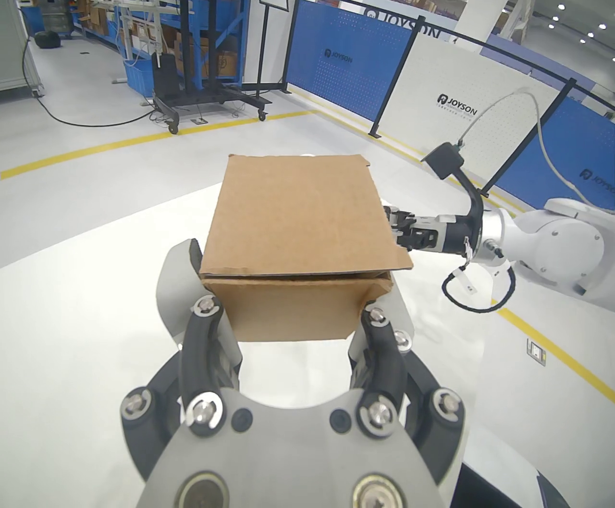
The camera is separated from the brown cardboard carton at (298, 226) by 10 centimeters.
The spot at (519, 387) has a depth from the camera of 100 centimeters.
The spot at (53, 316) appears at a camera distance of 26 centimeters.
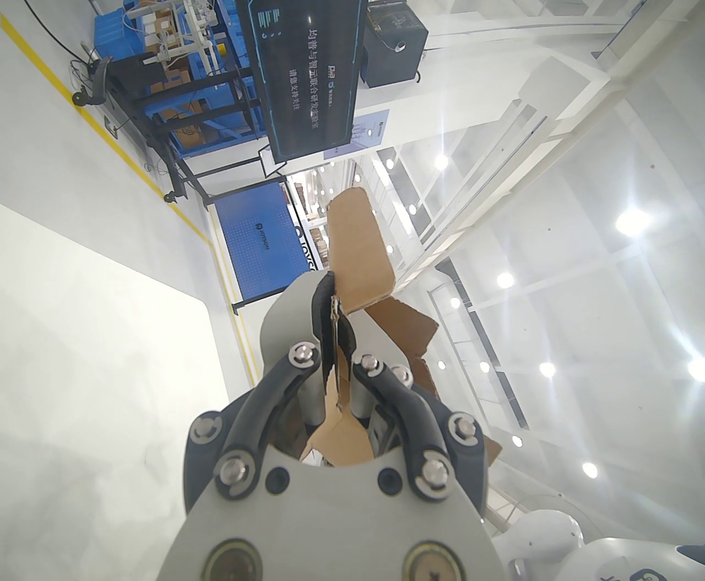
The camera is separated from the blue panel at (253, 242) by 327 centimeters.
The spot at (323, 43) has a depth from the camera of 163 centimeters.
The spot at (133, 288) appears at a camera distance of 42 centimeters.
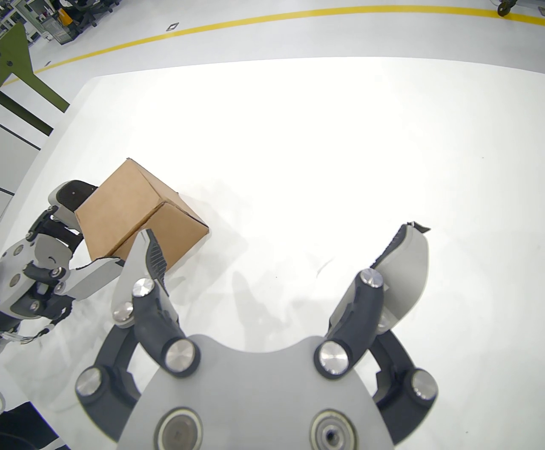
The camera is separated from the spot at (316, 67) by 29 centimeters.
The carton at (136, 213) has a depth from the camera of 18 centimeters.
The spot at (90, 181) appears at a camera distance of 34 centimeters.
